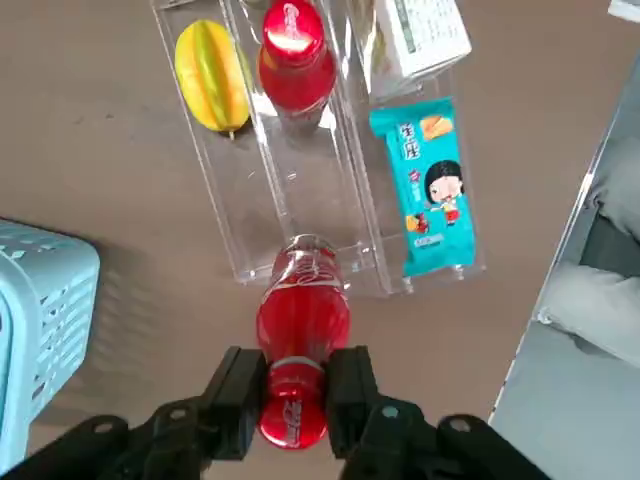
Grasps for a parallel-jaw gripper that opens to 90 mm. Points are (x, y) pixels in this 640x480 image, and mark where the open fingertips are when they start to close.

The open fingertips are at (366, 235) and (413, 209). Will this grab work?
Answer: No

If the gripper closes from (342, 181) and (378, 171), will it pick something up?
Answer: Yes

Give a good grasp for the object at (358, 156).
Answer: [[337, 173], [377, 161]]

